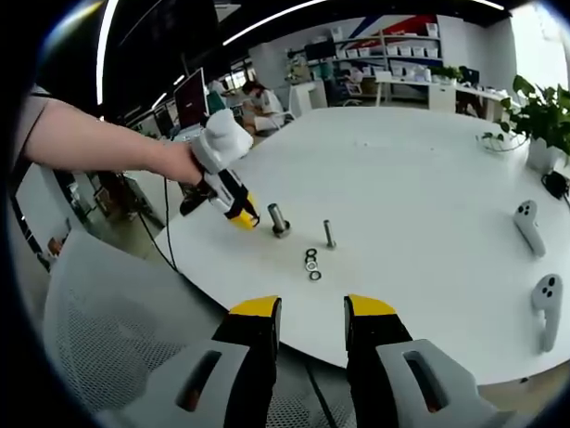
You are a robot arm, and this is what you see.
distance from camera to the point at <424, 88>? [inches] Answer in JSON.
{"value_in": 110.5}
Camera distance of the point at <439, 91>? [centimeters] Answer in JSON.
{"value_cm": 160.5}
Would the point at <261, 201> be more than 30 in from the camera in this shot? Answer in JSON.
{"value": false}
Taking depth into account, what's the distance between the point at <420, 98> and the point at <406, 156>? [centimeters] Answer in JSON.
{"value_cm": 438.6}
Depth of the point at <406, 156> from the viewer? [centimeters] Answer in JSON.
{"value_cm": 46.6}
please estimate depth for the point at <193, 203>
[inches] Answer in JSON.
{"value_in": 23.1}
